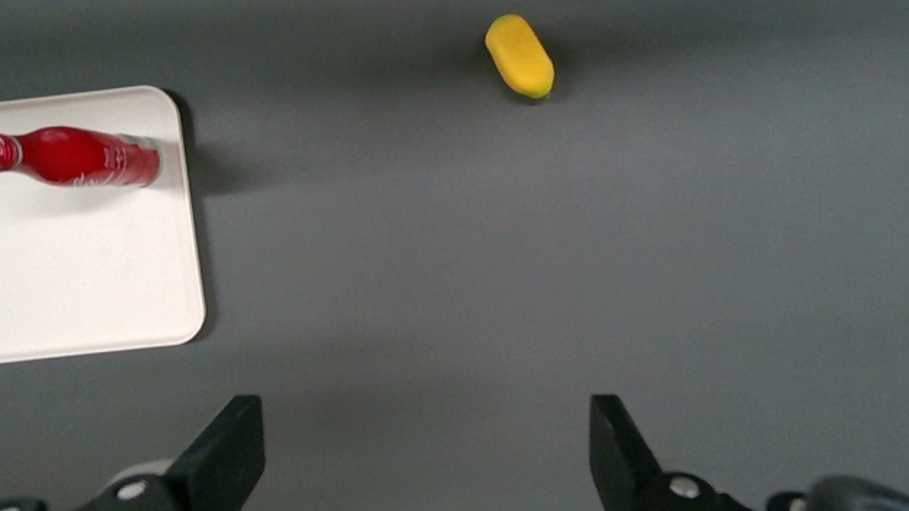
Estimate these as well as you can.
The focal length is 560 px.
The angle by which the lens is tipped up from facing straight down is 7 deg.
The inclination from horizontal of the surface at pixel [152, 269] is 0 deg.
